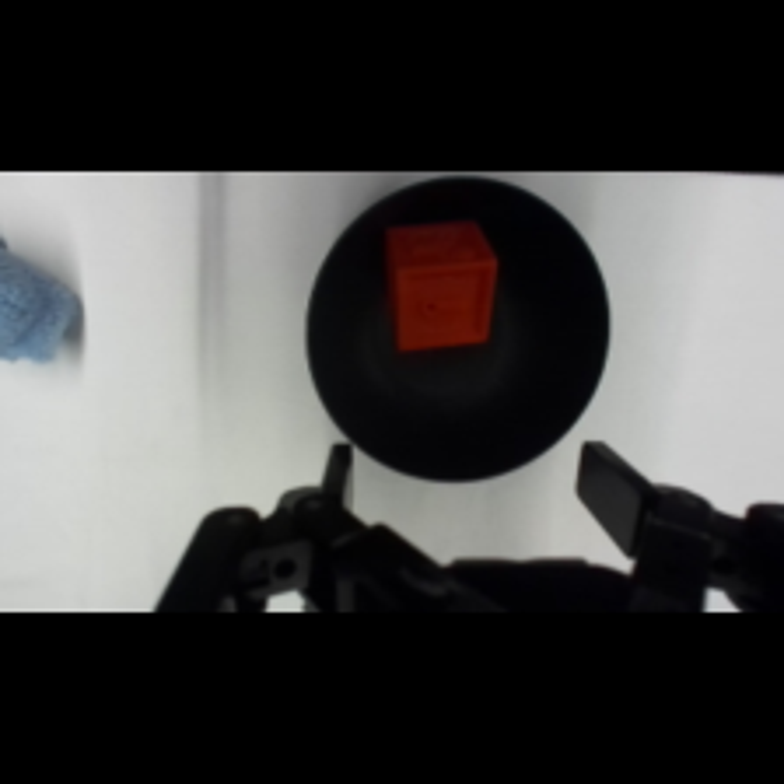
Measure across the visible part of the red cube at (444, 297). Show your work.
Real size ≈ 6.8 cm
Opposite edges: (437, 226), (449, 345)
Size in the image = √((449 − 437)² + (345 − 226)²) = 120 px
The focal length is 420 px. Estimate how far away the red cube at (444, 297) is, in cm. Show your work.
Distance from the camera = focal length × real size ÷ size in the image = 420 × 6.8 ÷ 120 = 23.8 cm
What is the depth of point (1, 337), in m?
0.239
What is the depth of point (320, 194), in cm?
28.4
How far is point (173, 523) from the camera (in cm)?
31.9
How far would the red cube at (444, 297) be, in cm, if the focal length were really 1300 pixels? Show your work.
Distance from the camera = focal length × real size ÷ size in the image = 1300 × 6.8 ÷ 120 = 73.7 cm
